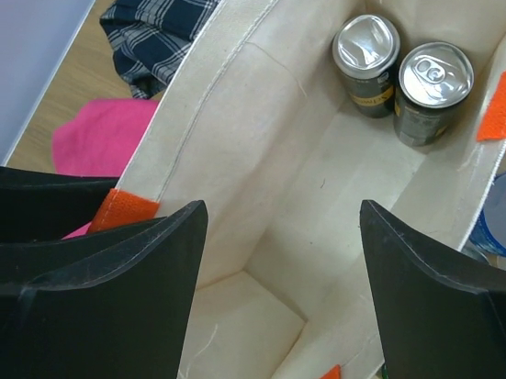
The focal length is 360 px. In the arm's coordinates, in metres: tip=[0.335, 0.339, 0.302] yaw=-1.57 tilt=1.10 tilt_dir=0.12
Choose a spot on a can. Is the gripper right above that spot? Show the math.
Can: pixel (365, 46)
Where the gripper would land: (350, 226)
Error right in the picture ≈ 0.034 m
Error up in the picture ≈ 0.139 m
Picture right, in the arm's axes = (cos(yaw), sin(yaw)) = (cos(-1.57), sin(-1.57)) = (0.001, -1.000)
Picture up, in the arm's axes = (-sin(yaw), cos(yaw)) = (1.000, 0.001)
Move = error right × picture right + error up × picture up = 0.034 × (0.001, -1.000) + 0.139 × (1.000, 0.001) = (0.139, -0.034) m
New position = tip + move = (0.335, 0.339) + (0.139, -0.034) = (0.474, 0.305) m
Distance to move = √(0.139² + (-0.034)²) = 0.143 m
Lined up (within 0.02 m)? 0.143 ≥ 0.02, so no
